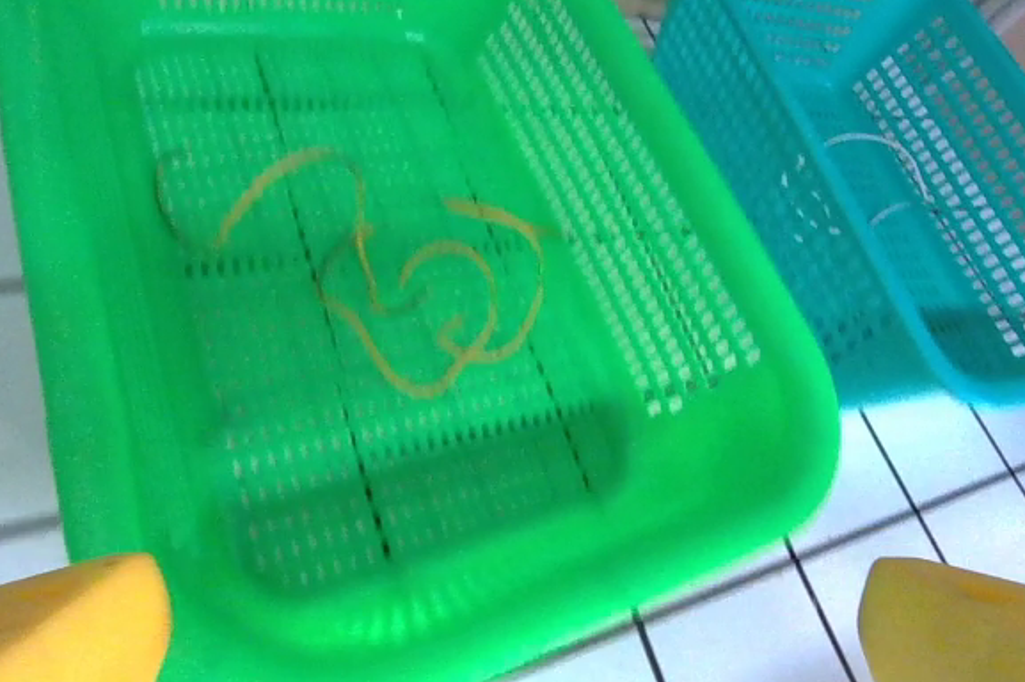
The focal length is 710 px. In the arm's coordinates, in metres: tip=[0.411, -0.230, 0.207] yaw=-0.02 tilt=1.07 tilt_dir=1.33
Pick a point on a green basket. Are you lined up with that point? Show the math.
Green basket: pixel (372, 546)
Spot straight below the gripper: (359, 677)
Error right in the picture ≈ 0.018 m
Error up in the picture ≈ 0.058 m
Picture right, in the arm's axes = (cos(yaw), sin(yaw)) = (cos(-0.02), sin(-0.02)) = (1.000, -0.020)
Picture up, in the arm's axes = (-sin(yaw), cos(yaw)) = (0.020, 1.000)
Move = error right * picture right + error up * picture up = 0.018 * (1.000, -0.020) + 0.058 * (0.020, 1.000) = (0.019, 0.058) m
New position = tip + move = (0.411, -0.230) + (0.019, 0.058) = (0.430, -0.172) m
Length of the move = sqrt(0.019^2 + 0.058^2) = 0.061 m
Lined up (within 0.02 m)? 0.061 >= 0.02, so no
